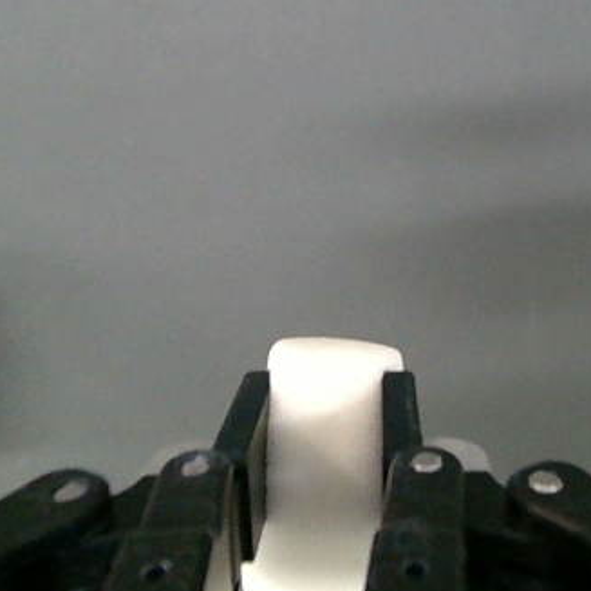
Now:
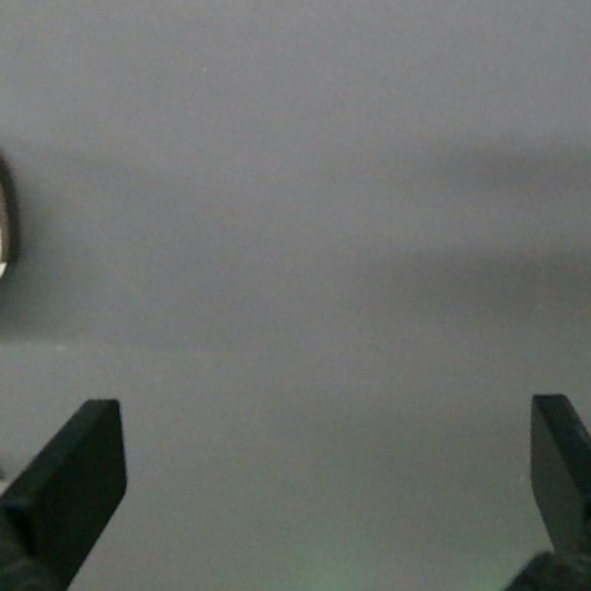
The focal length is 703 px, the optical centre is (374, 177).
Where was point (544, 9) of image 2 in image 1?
[489, 22]
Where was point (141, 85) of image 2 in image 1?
[62, 169]
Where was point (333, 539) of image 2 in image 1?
out of view
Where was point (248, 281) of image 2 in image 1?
[215, 359]
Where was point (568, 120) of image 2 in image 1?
[533, 136]
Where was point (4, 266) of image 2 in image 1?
out of view
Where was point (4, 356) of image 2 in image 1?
out of view
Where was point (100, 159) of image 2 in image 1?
[30, 255]
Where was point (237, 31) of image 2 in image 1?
[157, 95]
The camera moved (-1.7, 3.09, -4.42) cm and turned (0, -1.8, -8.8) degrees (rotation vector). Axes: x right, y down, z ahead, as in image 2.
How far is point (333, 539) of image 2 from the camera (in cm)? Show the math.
In image 1: out of view, so can't triangulate
Estimated depth ≈ 59.7 cm
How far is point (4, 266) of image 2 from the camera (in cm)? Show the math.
In image 1: out of view, so can't triangulate
Estimated depth ≈ 52.8 cm
